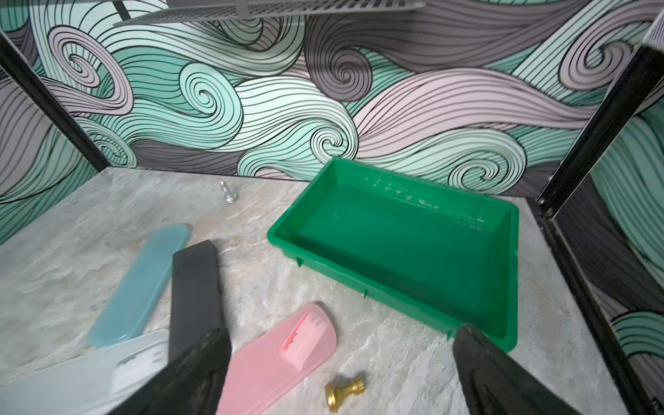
[INFO] distance camera to the spot at (115, 254): 48 cm
[INFO] the spot at (555, 142) distance to camera: 44 cm
[INFO] the spot at (580, 188) depth from viewpoint: 40 cm
[INFO] nearer item, the spot at (236, 394) vs the spot at (465, 365): The spot at (465, 365)
[INFO] the spot at (229, 34) to the spot at (465, 365) dist: 57 cm
[INFO] deeper of the spot at (599, 234) and the spot at (229, 34): The spot at (229, 34)
